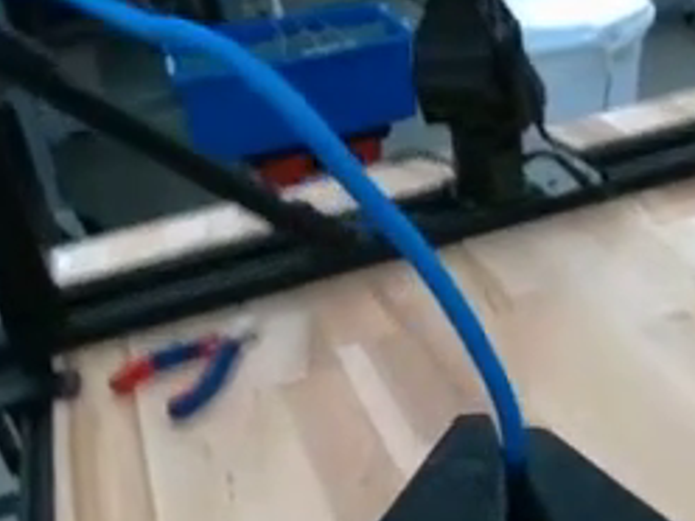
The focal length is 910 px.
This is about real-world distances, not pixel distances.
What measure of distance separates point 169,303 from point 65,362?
0.269 ft

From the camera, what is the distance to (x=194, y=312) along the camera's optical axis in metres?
0.675

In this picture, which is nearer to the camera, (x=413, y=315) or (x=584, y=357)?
(x=584, y=357)

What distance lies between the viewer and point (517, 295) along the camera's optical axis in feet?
2.073

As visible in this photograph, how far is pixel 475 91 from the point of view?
660mm

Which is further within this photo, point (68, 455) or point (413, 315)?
point (413, 315)

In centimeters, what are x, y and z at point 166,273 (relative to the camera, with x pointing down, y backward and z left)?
(1.0, -70.9, 13.7)

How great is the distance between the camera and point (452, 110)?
0.686 metres

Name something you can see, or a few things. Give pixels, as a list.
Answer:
- cable (500, 396)

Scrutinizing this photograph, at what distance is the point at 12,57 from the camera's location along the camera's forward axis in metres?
0.572

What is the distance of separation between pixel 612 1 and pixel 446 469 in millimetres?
1951

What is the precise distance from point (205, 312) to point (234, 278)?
3.3 centimetres

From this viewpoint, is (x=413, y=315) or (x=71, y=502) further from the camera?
(x=413, y=315)

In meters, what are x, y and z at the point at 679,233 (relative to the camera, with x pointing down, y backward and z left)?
(-0.020, -0.671, -0.253)

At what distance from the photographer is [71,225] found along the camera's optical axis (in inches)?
101.48

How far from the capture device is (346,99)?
6.918 ft

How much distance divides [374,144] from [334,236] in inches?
60.45

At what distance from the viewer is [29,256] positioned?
62.4 cm
